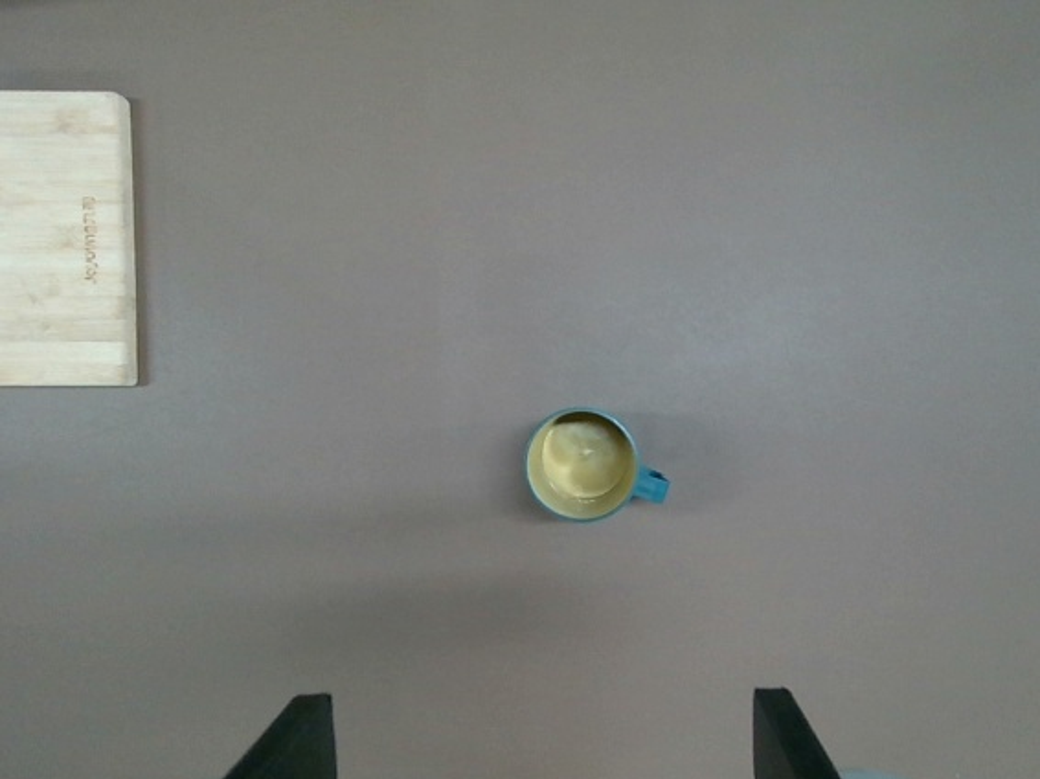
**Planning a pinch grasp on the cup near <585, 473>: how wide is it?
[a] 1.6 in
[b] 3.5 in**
[b] 3.5 in

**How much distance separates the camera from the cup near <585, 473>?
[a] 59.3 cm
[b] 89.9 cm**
[a] 59.3 cm

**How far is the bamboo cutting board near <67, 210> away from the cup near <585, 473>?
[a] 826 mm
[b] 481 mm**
[b] 481 mm

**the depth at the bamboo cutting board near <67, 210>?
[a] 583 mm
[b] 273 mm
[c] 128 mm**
[a] 583 mm

